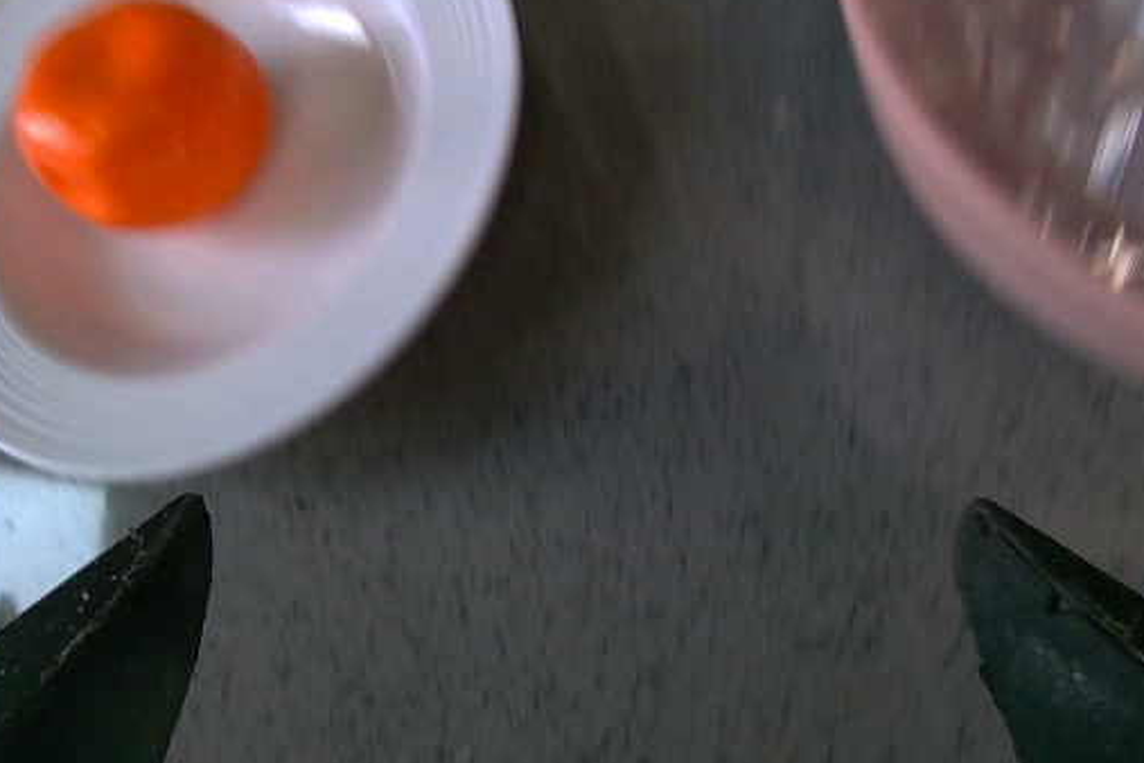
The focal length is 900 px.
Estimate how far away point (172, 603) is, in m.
0.089
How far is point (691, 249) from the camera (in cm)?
24.8
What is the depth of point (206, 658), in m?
0.249
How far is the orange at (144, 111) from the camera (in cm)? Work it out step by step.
Real size ≈ 6.8 cm
Edges: (71, 209), (211, 23)
Apparent size = sqrt((211 - 71)^2 + (209 - 23)^2) = 233 px
Depth = focal length * real size / apparent size = 900 * 6.8 / 233 = 26.3 cm
